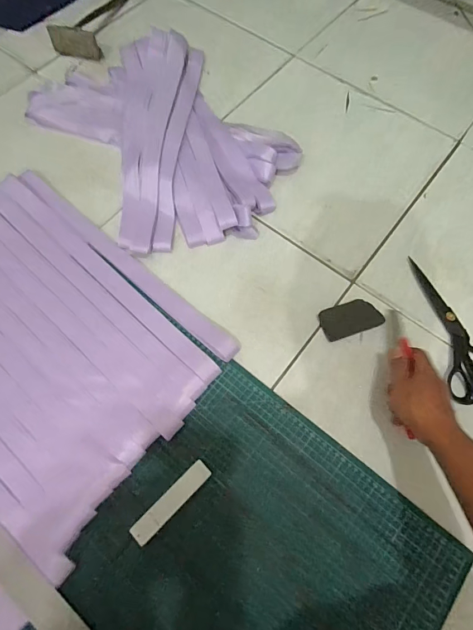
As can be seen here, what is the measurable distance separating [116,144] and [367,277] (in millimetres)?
516

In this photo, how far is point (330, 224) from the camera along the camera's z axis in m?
0.622

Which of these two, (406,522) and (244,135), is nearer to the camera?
(406,522)

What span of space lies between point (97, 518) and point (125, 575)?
0.074m

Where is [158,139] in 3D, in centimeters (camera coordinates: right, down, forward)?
(-13.9, -31.2, 63.7)

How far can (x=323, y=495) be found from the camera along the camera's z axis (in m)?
0.467

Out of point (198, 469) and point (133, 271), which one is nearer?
point (198, 469)

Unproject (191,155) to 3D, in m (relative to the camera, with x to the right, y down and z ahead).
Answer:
(-0.080, -0.282, 0.633)

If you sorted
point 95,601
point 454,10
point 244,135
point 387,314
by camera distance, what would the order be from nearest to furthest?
point 95,601 → point 387,314 → point 244,135 → point 454,10

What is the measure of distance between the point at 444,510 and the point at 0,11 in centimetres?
134.5

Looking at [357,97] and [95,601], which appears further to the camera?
[357,97]

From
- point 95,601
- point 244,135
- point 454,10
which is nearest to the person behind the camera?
point 95,601

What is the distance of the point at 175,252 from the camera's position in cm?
59.8

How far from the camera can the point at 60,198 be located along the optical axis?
62.6cm

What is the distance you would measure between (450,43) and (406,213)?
19.48 inches

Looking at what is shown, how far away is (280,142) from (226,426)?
50.1 centimetres

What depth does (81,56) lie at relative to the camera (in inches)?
29.39

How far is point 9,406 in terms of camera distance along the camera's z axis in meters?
0.512

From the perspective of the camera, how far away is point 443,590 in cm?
43.4

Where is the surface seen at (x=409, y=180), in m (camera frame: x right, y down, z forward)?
(0.315, -0.245, 0.652)

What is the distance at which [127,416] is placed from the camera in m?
0.492

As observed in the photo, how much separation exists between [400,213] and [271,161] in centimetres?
24.3

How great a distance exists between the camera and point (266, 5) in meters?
0.824
